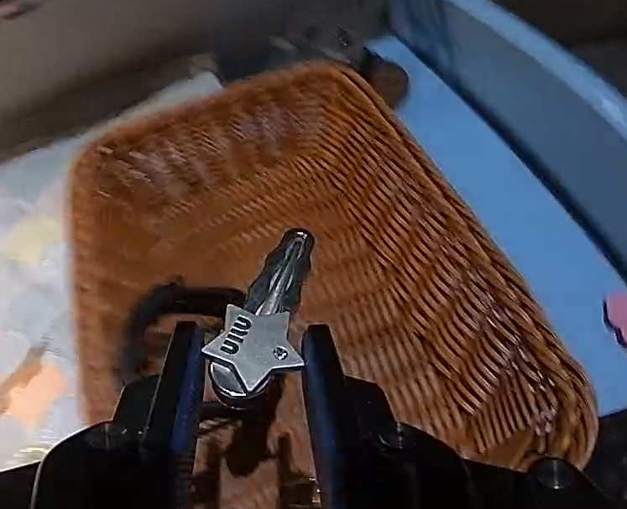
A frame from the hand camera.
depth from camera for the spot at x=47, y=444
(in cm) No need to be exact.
About 25cm.
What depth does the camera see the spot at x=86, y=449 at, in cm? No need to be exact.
About 8cm.
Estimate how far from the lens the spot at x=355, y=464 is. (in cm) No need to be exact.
About 8cm.
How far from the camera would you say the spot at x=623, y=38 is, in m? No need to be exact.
About 0.60m.
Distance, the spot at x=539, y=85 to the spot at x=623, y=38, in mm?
About 480mm.
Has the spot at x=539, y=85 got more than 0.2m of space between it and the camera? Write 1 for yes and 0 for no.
1
